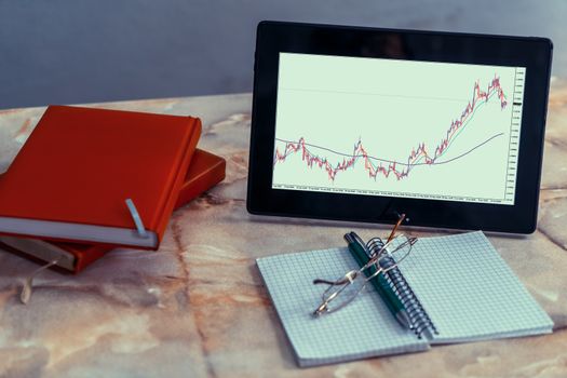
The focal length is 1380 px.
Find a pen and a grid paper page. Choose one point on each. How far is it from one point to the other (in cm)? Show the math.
Pen: pixel (378, 281), depth ≈ 108.3 cm
Grid paper page: pixel (336, 326), depth ≈ 104.3 cm
Gap across the image ≈ 4.7 cm
Depth gap = 108.3 - 104.3 = 4.0 cm
Straight-line distance = sqrt(gap across the image^2 + depth gap^2) = sqrt(4.7^2 + 4.0^2) = 6.2 cm
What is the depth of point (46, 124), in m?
1.193
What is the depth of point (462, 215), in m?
1.164
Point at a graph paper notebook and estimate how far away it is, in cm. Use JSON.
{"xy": [432, 279], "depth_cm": 110.2}
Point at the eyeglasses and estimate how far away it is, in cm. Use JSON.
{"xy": [363, 274], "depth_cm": 110.0}
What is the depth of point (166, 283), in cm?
109.6
